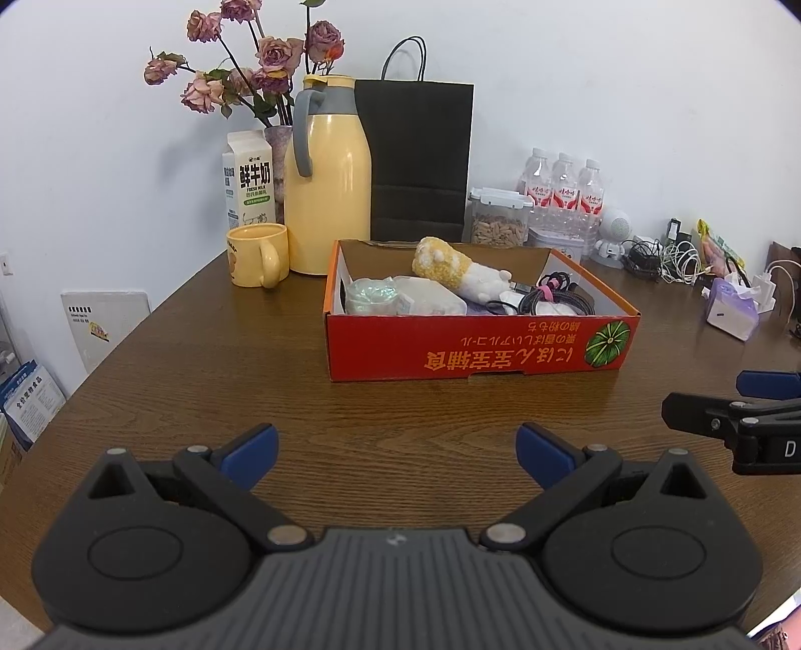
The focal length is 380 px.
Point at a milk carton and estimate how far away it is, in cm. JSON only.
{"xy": [249, 154], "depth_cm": 54.4}
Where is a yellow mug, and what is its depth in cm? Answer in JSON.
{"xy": [260, 247], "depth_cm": 48.3}
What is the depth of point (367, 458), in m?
0.264
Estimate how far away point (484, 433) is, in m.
0.290
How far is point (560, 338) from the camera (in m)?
0.339
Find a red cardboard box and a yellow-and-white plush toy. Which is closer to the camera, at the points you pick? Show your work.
Red cardboard box: at (368, 348), depth ≈ 32.2 cm
Yellow-and-white plush toy: at (476, 283), depth ≈ 46.1 cm
Compare the depths: 32.2 < 46.1
Closer to the camera: red cardboard box
